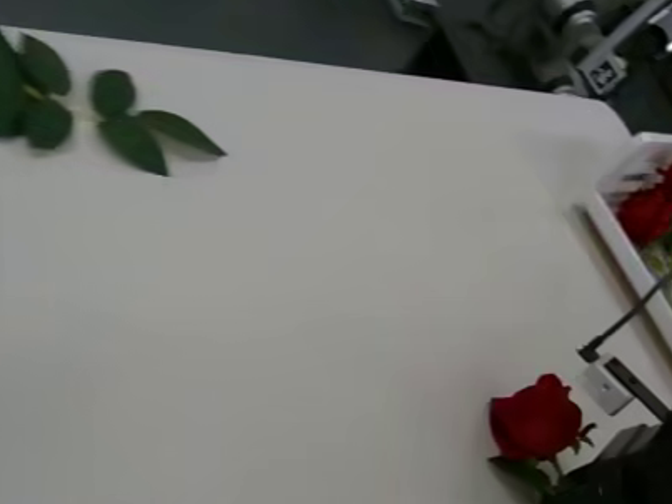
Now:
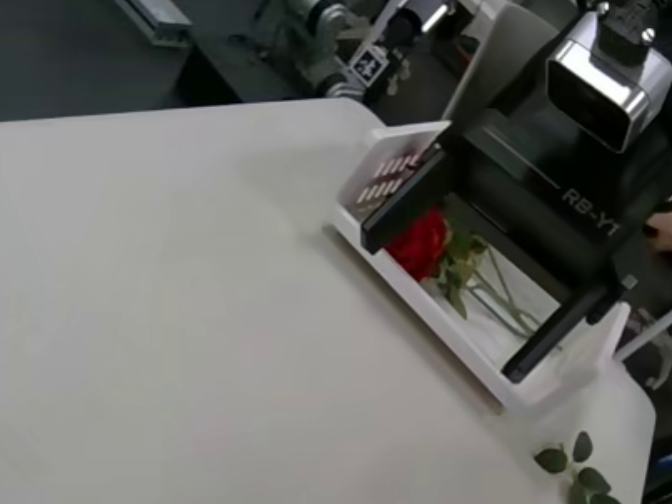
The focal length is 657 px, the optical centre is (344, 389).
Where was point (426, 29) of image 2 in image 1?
[671, 48]
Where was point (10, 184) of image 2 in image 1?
[378, 119]
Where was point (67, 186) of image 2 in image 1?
[410, 128]
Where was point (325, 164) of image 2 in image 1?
[580, 155]
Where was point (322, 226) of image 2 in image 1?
[574, 206]
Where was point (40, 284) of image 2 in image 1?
[394, 195]
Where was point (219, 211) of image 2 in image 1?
[503, 173]
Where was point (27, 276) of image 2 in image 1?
[387, 187]
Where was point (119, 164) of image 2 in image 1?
[441, 120]
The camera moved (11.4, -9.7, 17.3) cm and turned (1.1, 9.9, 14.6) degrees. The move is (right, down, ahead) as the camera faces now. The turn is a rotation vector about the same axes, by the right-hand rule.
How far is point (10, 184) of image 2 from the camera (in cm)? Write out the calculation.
Match in image 1: (378, 119)
Lens distortion: small
Corrected for the turn = (378, 119) rotated by (-1.1, -9.9, -14.6) degrees = (197, 144)
Shift in x = 197 - 10 = 187 px
Pixels from centre = 197 - 344 = -147 px
Depth = (focal length · move right - pixels from centre · move ahead) / shift = (657 · 11.4 - (-147) · 17.3) / 187 = (7489.8 - (-2543.1)) / 187 = 10032.9 / 187 = 53.7 cm
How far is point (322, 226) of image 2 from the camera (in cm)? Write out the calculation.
Match in image 1: (574, 206)
Lens distortion: small
Corrected for the turn = (574, 206) rotated by (-1.1, -9.9, -14.6) degrees = (404, 190)
Shift in x = 404 - 322 = 82 px
Pixels from centre = 404 - 344 = 60 px
Depth = (focal length · move right - pixels from centre · move ahead) / shift = (657 · 11.4 - 60 · 17.3) / 82 = (7489.8 - 1038) / 82 = 6451.8 / 82 = 78.7 cm
